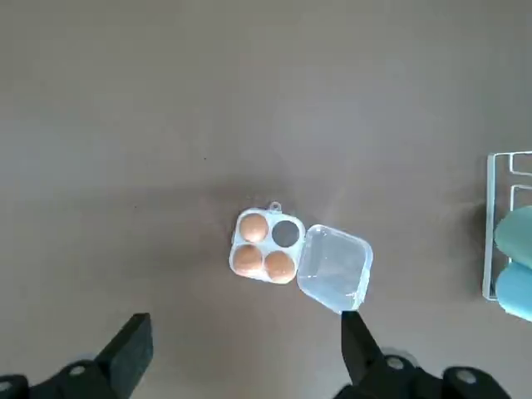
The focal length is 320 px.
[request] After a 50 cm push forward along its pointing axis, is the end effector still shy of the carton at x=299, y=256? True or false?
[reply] false
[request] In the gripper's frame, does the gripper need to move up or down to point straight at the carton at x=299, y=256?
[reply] down
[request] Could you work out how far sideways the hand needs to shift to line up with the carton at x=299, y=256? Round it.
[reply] right 5 cm
